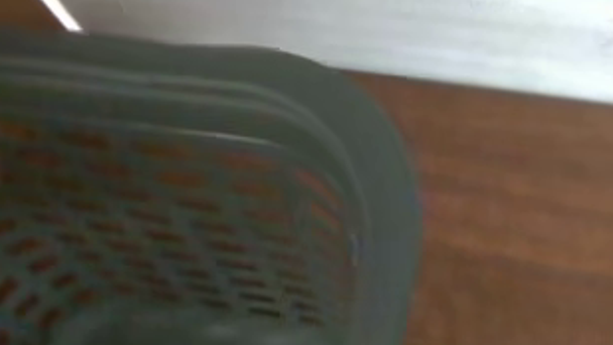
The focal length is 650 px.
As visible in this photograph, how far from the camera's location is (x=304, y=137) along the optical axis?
0.229m

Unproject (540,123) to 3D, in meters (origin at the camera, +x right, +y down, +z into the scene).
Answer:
(0.195, -0.041, 0.515)

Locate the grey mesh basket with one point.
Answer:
(366, 221)

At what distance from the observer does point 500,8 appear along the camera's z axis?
463 mm

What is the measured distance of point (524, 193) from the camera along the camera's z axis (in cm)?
48.9

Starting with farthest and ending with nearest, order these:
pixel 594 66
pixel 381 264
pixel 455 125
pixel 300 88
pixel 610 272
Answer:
pixel 455 125
pixel 594 66
pixel 610 272
pixel 300 88
pixel 381 264

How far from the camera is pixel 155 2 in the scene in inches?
23.36

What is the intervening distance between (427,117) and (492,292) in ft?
0.532

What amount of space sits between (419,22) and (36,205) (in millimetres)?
302

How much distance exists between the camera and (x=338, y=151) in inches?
8.29

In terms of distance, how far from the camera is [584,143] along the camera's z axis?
49.7 cm

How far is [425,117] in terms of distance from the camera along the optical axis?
1.776 feet

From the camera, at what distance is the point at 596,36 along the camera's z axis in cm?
45.4

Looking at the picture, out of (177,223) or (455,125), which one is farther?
(455,125)

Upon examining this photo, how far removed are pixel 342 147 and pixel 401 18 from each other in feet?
1.067

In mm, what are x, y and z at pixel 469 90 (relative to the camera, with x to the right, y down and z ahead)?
(141, -72, 547)

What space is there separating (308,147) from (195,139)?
0.053 metres

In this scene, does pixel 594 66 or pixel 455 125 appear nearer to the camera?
pixel 594 66
